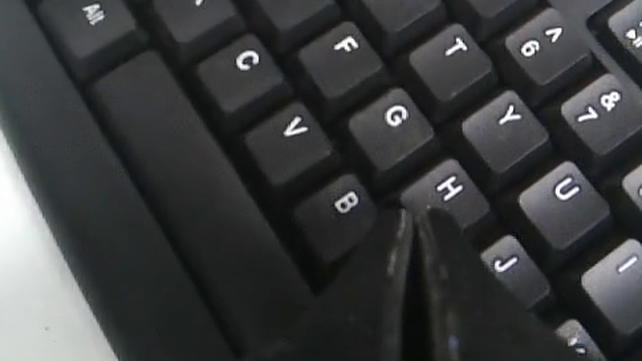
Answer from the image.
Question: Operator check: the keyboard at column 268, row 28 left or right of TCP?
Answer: Left, that's it.

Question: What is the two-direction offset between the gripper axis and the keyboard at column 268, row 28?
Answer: Go 0.031m left and 0.040m up.

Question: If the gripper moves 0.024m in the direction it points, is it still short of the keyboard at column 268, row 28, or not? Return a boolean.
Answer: True

